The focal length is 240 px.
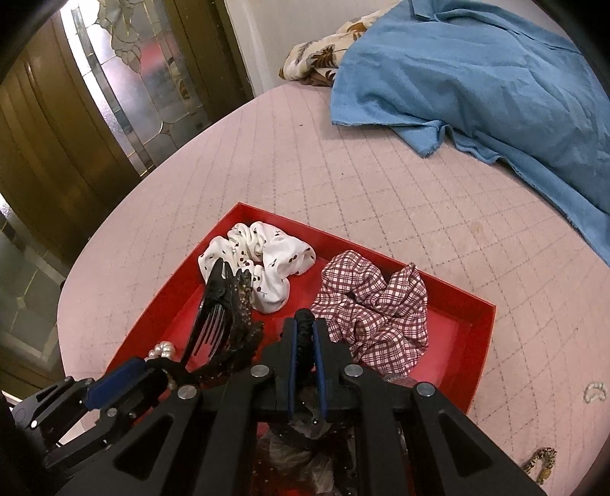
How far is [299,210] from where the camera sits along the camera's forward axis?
24.3cm

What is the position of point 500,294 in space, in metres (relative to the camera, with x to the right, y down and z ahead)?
(0.183, 0.029, 0.155)

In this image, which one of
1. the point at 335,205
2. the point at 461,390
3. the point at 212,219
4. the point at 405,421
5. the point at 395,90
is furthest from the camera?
the point at 395,90

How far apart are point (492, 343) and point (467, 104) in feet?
1.113

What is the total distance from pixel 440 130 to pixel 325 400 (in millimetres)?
384

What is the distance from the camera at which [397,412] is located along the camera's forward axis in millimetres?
61

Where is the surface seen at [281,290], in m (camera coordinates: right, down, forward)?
(-0.013, 0.019, 0.162)

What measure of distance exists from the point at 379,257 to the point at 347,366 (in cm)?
9.6

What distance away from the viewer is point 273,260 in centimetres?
16.4

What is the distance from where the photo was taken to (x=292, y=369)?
79 mm

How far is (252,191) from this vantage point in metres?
0.276

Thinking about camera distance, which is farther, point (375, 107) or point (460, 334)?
point (375, 107)

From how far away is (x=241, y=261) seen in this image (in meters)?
0.172

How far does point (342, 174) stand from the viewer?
10.58 inches

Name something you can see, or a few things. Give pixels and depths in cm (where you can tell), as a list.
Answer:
- red tray (473, 335): 13.5 cm
- red checked scrunchie (374, 312): 13.9 cm
- blue cloth (477, 68)
- black hair tie (305, 324)
- white dotted scrunchie (262, 263): 17.7 cm

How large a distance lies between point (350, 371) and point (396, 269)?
9.7 centimetres

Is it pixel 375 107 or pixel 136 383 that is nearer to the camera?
pixel 136 383

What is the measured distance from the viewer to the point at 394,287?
0.136 meters
